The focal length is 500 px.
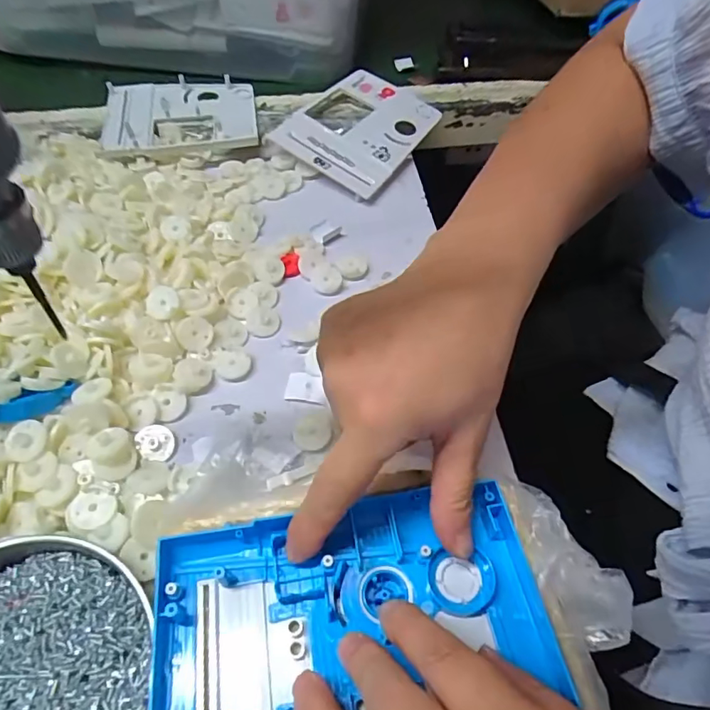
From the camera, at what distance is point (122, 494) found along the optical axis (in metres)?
0.281

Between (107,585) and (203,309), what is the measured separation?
175 mm

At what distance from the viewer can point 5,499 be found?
0.272 m

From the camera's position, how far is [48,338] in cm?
31.4

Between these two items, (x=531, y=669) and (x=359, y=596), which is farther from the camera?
(x=359, y=596)

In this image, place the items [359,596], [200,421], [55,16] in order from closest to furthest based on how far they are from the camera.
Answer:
1. [359,596]
2. [200,421]
3. [55,16]

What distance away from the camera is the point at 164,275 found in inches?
14.10

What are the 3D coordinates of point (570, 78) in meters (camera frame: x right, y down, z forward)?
(0.127, -0.162, 0.296)

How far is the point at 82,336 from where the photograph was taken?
319 millimetres

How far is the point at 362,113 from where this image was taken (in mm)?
493

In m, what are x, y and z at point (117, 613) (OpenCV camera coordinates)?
(-0.112, 0.123, 0.239)

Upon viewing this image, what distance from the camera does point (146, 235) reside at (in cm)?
38.5

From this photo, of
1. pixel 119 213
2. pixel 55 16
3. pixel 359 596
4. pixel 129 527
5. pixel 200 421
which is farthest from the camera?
pixel 55 16

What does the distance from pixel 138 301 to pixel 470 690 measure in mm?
300

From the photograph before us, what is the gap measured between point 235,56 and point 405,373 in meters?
0.513

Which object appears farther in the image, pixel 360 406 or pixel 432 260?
pixel 432 260

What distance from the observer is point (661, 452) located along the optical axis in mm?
316

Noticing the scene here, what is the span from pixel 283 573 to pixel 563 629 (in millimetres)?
124

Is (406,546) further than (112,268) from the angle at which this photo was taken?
No

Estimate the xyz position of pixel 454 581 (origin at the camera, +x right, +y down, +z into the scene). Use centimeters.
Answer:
(4.6, 10.5, 23.4)

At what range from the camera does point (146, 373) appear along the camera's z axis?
31.8 centimetres

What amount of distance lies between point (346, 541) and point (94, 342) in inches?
8.02

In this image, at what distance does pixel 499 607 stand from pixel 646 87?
286 mm
